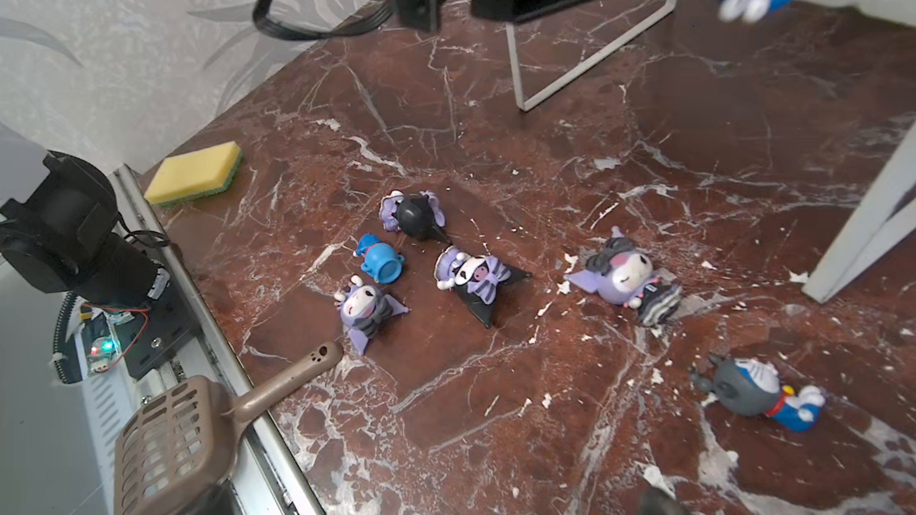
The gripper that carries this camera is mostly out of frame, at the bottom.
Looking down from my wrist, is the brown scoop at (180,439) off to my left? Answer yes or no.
Yes.
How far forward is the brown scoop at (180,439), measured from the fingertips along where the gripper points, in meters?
0.161 m.
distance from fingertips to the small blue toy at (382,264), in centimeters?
25.8 cm.
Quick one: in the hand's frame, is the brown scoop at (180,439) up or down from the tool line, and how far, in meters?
Down: 0.157 m.
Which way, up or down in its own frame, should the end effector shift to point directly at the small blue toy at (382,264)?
Down.
